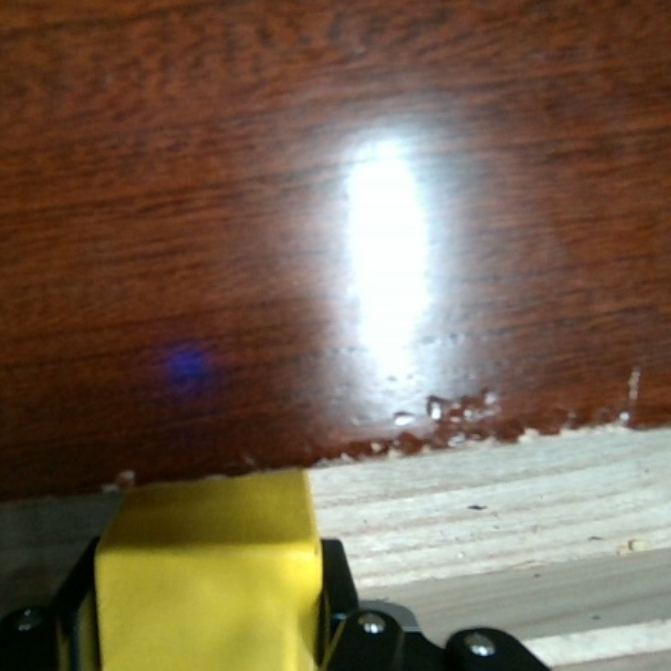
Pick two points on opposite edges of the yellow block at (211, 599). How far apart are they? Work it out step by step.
Real size ≈ 4.8 cm
Edge pixels: (99, 606), (320, 594)
Size in the image = √((320 - 99)² + (606 - 594)²) = 221 px
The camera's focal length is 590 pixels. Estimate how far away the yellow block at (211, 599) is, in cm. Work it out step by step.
Distance from the camera = focal length · real size / size in the image = 590 · 4.8 / 221 = 12.8 cm
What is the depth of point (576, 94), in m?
0.105
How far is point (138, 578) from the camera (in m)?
0.128
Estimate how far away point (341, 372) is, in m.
0.104
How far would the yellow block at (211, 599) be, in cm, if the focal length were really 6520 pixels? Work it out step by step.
Distance from the camera = focal length · real size / size in the image = 6520 · 4.8 / 221 = 141.6 cm
